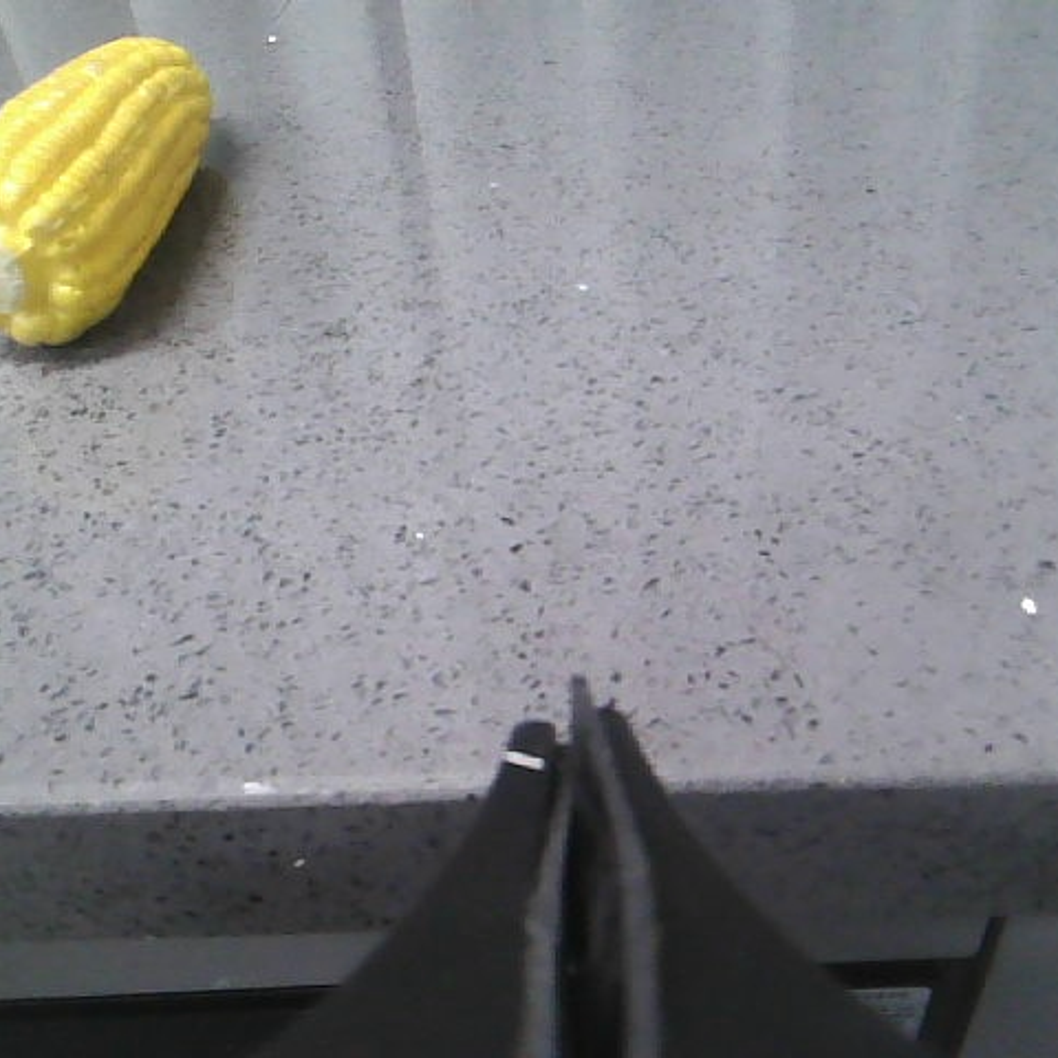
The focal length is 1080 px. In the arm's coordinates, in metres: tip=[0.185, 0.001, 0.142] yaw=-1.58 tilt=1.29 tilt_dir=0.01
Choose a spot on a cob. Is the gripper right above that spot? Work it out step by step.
Cob: pixel (40, 214)
Going straight down, the gripper lands at: (609, 993)
Offset right in the picture ≈ -0.123 m
Offset up in the picture ≈ 0.170 m
Picture right, in the arm's axes = (cos(yaw), sin(yaw)) = (cos(-1.58), sin(-1.58)) = (-0.009, -1.000)
Picture up, in the arm's axes = (-sin(yaw), cos(yaw)) = (1.000, -0.009)
Move = offset right × picture right + offset up × picture up = -0.123 × (-0.009, -1.000) + 0.170 × (1.000, -0.009) = (0.171, 0.121) m
New position = tip + move = (0.185, 0.001) + (0.171, 0.121) = (0.356, 0.122) m
Length of the move = √(0.171² + 0.121²) = 0.209 m
Lined up (within 0.02 m)? 0.209 ≥ 0.02, so no
